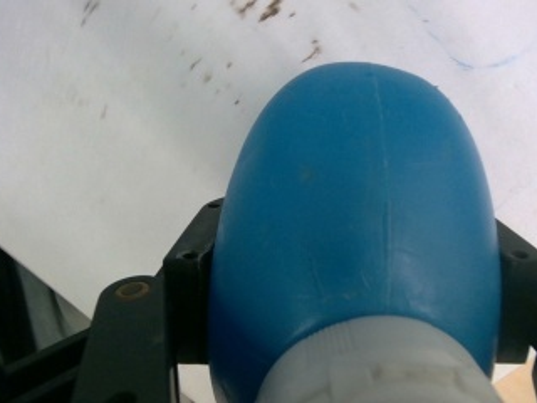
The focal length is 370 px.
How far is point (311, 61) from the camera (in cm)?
21.6
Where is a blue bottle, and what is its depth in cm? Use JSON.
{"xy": [356, 232], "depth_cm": 6.8}
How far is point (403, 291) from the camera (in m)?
0.065
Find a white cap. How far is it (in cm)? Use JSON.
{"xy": [376, 358], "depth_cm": 5.3}
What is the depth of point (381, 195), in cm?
7.1
